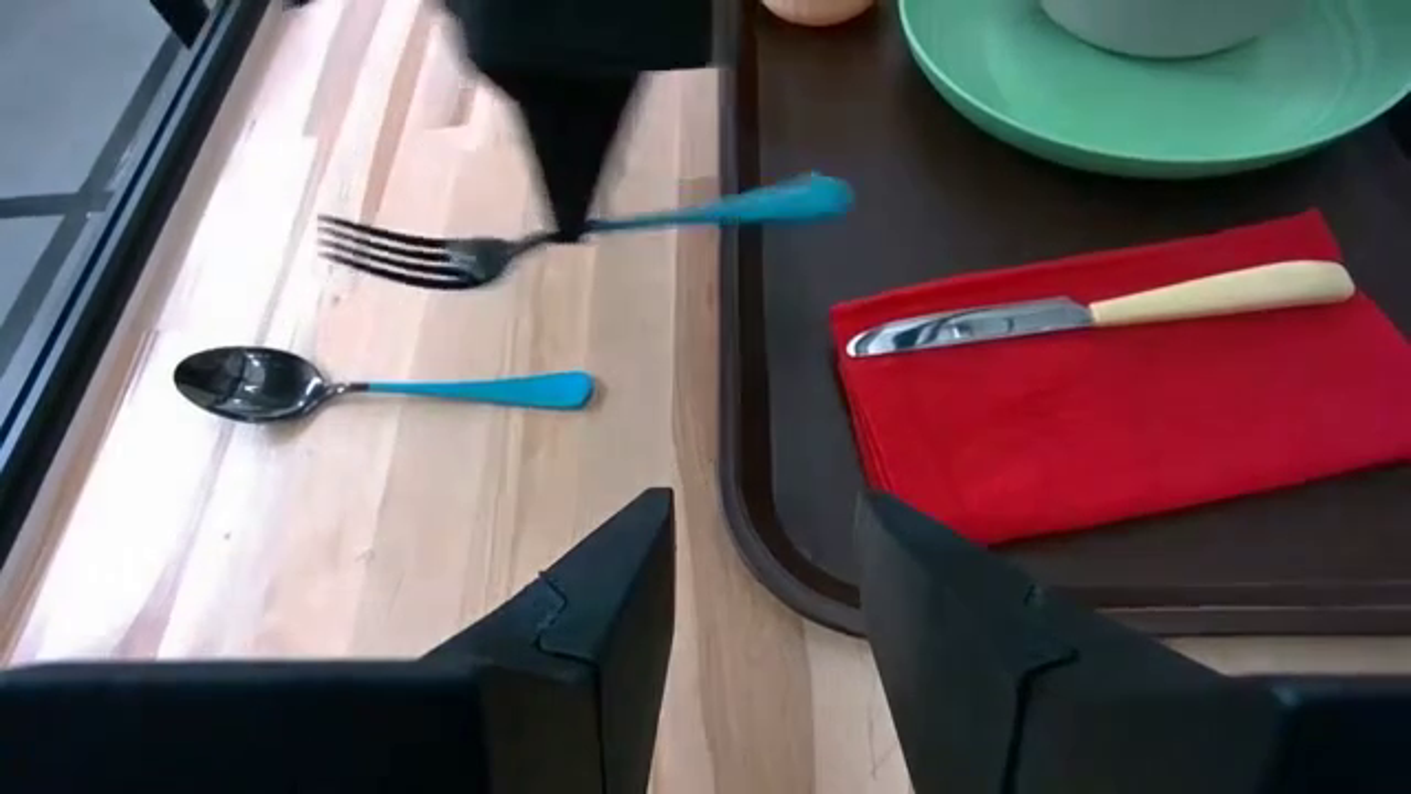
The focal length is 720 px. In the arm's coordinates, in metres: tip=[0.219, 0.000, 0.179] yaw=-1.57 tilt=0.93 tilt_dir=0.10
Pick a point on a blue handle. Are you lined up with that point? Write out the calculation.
Blue handle: pixel (561, 389)
Where the gripper would land if lowered straight down: (806, 721)
Error right in the image ≈ -0.104 m
Error up in the image ≈ 0.144 m
Image right, in the arm's axes = (cos(yaw), sin(yaw)) = (cos(-1.57), sin(-1.57)) = (0.001, -1.000)
Image up, in the arm's axes = (-sin(yaw), cos(yaw)) = (1.000, 0.001)
Move = error right × image right + error up × image up = -0.104 × (0.001, -1.000) + 0.144 × (1.000, 0.001) = (0.144, 0.104) m
Target = tip + move = (0.219, 0.000) + (0.144, 0.104) = (0.363, 0.104) m
Distance to move = √(0.144² + 0.104²) = 0.178 m
Lined up (within 0.02 m)? 0.178 ≥ 0.02, so no
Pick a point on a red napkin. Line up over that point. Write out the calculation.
Red napkin: pixel (1050, 433)
Where the gripper would land if lowered straight down: (806, 721)
Error right in the image ≈ 0.106 m
Error up in the image ≈ 0.104 m
Image right, in the arm's axes = (cos(yaw), sin(yaw)) = (cos(-1.57), sin(-1.57)) = (0.001, -1.000)
Image up, in the arm's axes = (-sin(yaw), cos(yaw)) = (1.000, 0.001)
Move = error right × image right + error up × image up = 0.106 × (0.001, -1.000) + 0.104 × (1.000, 0.001) = (0.104, -0.106) m
Target = tip + move = (0.219, 0.000) + (0.104, -0.106) = (0.323, -0.106) m
Distance to move = √(0.104² + (-0.106)²) = 0.148 m
Lined up before the move (within 0.02 m)? 0.148 ≥ 0.02, so no
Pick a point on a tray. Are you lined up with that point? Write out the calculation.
Tray: pixel (1275, 563)
Where the gripper would land if lowered straight down: (806, 721)
Error right in the image ≈ 0.178 m
Error up in the image ≈ 0.051 m
Image right, in the arm's axes = (cos(yaw), sin(yaw)) = (cos(-1.57), sin(-1.57)) = (0.001, -1.000)
Image up, in the arm's axes = (-sin(yaw), cos(yaw)) = (1.000, 0.001)
Move = error right × image right + error up × image up = 0.178 × (0.001, -1.000) + 0.051 × (1.000, 0.001) = (0.051, -0.178) m
Target = tip + move = (0.219, 0.000) + (0.051, -0.178) = (0.270, -0.178) m
Distance to move = √(0.051² + (-0.178)²) = 0.185 m
Lined up (within 0.02 m)? 0.185 ≥ 0.02, so no
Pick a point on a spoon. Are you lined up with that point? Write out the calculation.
Spoon: pixel (252, 384)
Where the gripper would land if lowered straight down: (806, 721)
Error right in the image ≈ -0.251 m
Error up in the image ≈ 0.148 m
Image right, in the arm's axes = (cos(yaw), sin(yaw)) = (cos(-1.57), sin(-1.57)) = (0.001, -1.000)
Image up, in the arm's axes = (-sin(yaw), cos(yaw)) = (1.000, 0.001)
Move = error right × image right + error up × image up = -0.251 × (0.001, -1.000) + 0.148 × (1.000, 0.001) = (0.148, 0.251) m
Target = tip + move = (0.219, 0.000) + (0.148, 0.251) = (0.367, 0.251) m
Distance to move = √(0.148² + 0.251²) = 0.291 m
Lined up (within 0.02 m)? 0.291 ≥ 0.02, so no
